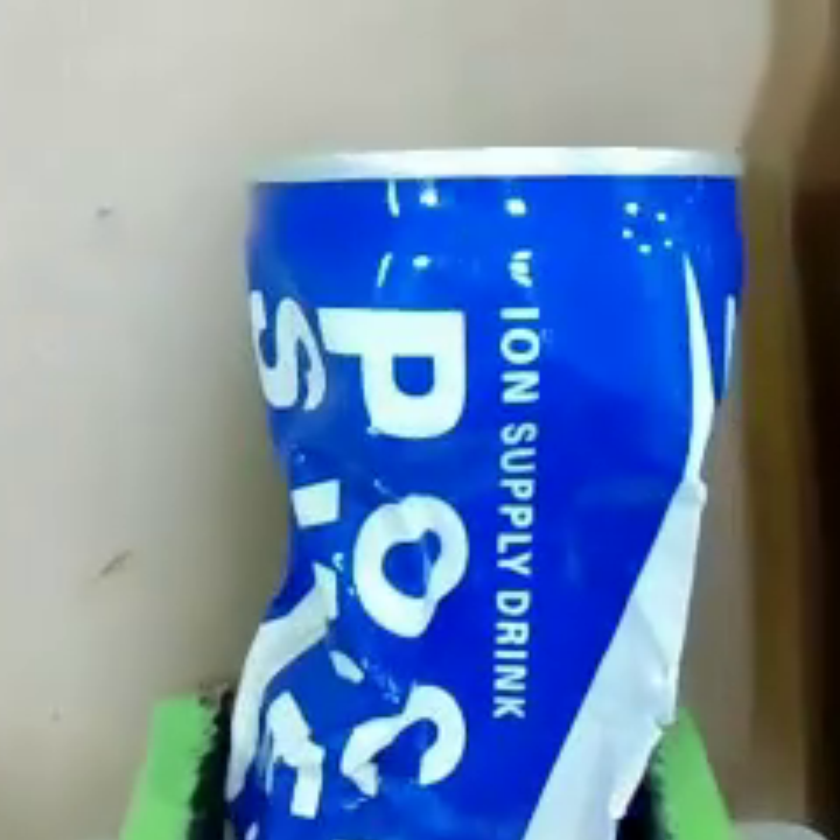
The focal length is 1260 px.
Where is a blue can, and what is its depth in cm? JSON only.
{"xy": [488, 327], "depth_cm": 10.4}
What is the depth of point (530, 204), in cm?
10.3
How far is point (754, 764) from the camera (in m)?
0.174
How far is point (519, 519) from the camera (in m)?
0.106
